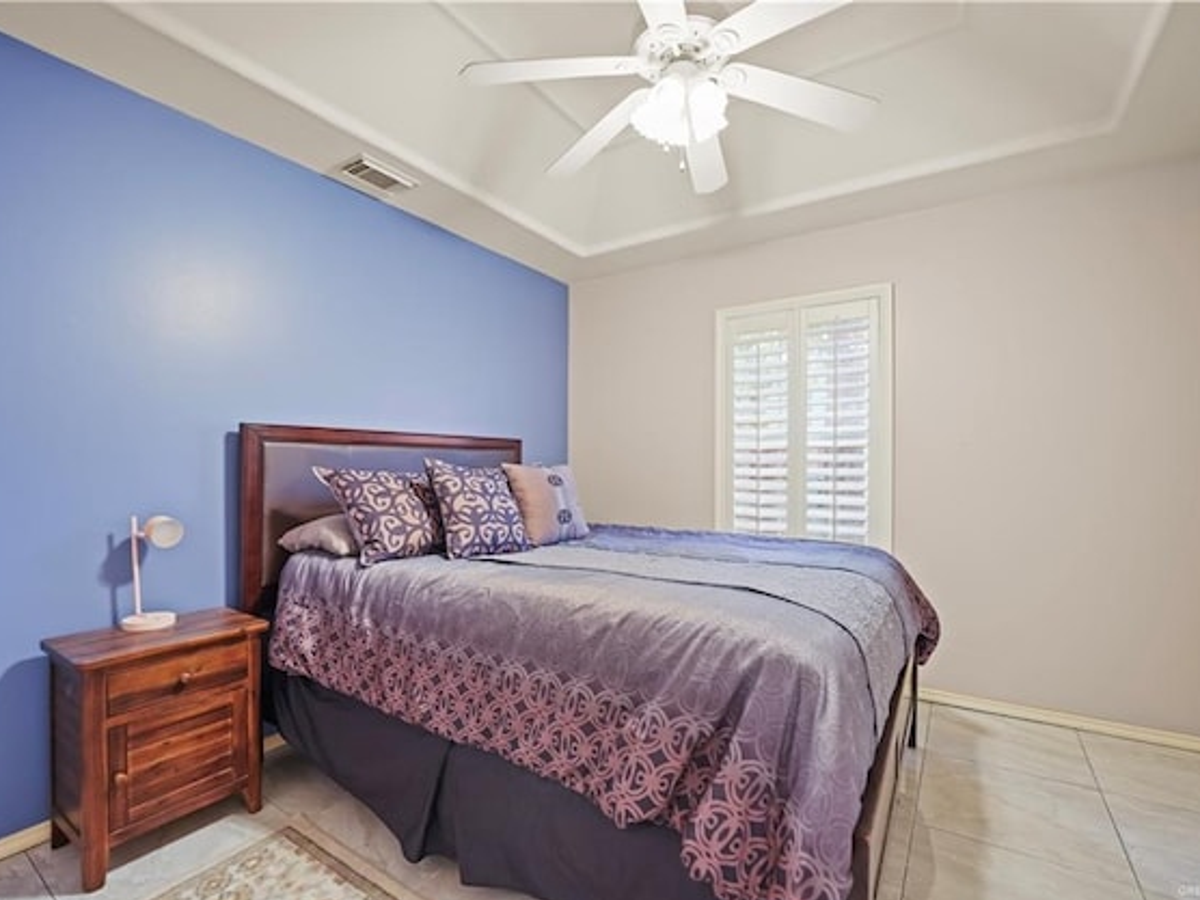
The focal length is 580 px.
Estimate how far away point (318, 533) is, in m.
2.303
